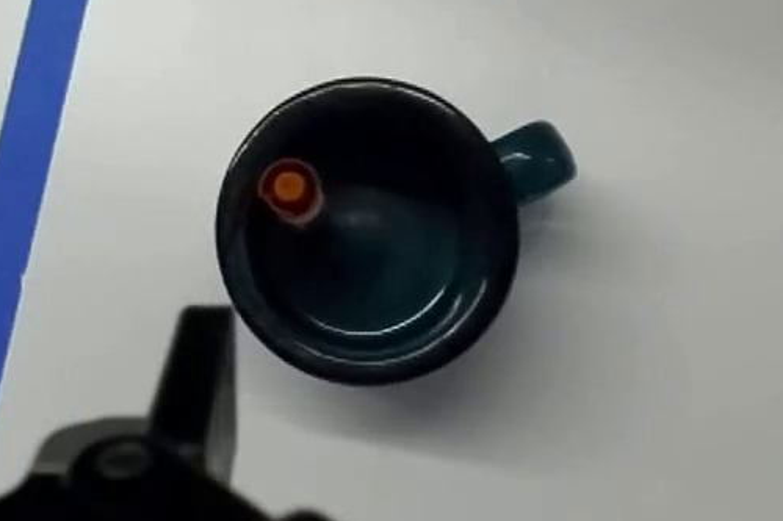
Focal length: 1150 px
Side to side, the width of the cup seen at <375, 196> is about 0.101m.
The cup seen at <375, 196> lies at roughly 0.466m from the camera.
